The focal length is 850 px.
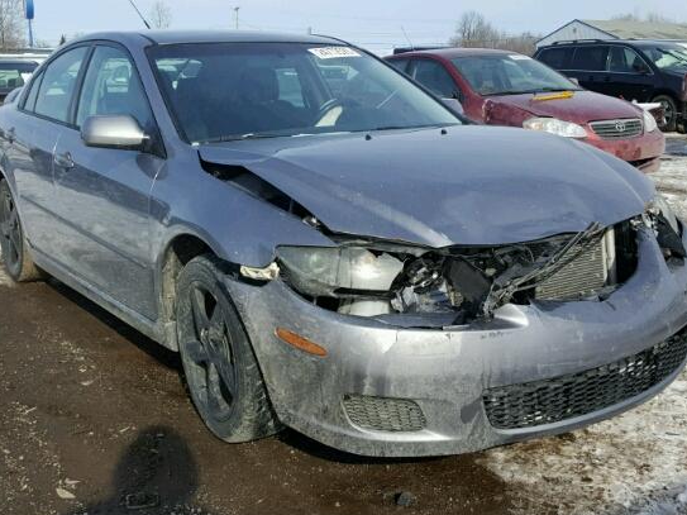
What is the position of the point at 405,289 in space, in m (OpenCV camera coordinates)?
(0.22, 0.11, 2.98)

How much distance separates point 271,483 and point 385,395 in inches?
27.5

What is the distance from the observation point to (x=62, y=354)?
4.63 meters

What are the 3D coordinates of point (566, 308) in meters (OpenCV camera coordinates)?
(0.76, 0.17, 2.93)

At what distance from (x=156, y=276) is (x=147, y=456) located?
79cm

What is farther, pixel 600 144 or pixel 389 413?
pixel 600 144

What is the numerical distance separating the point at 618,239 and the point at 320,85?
6.06ft

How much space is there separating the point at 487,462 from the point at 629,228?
109 cm

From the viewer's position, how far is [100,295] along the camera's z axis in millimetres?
4461

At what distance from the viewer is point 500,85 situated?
9589 millimetres

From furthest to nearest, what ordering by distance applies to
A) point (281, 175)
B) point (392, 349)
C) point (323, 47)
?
point (323, 47) > point (281, 175) > point (392, 349)

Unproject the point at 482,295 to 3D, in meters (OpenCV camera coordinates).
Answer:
(0.47, 0.13, 2.88)

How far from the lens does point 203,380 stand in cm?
366

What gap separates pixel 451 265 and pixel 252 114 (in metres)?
1.55

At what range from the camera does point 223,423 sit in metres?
3.42

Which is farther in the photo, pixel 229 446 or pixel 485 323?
pixel 229 446

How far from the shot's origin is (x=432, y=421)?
2.85m

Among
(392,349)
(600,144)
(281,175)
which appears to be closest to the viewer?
(392,349)

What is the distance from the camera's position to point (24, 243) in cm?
564

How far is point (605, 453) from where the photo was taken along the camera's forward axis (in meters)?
3.34

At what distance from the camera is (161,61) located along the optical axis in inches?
167

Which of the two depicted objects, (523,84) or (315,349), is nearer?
(315,349)

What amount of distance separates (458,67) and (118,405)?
6.86 meters
